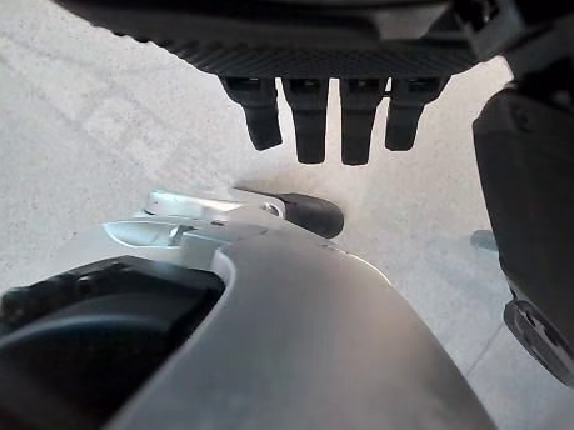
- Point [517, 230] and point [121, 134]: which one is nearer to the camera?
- Point [517, 230]
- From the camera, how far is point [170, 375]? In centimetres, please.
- 6.7 centimeters
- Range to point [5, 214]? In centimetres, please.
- 63.9 centimeters
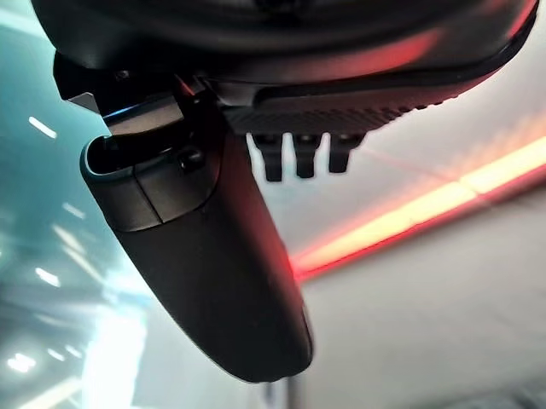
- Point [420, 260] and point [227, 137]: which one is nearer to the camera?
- Point [227, 137]
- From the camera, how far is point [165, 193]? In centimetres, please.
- 6.1 centimeters
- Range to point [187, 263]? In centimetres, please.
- 7.0 centimeters
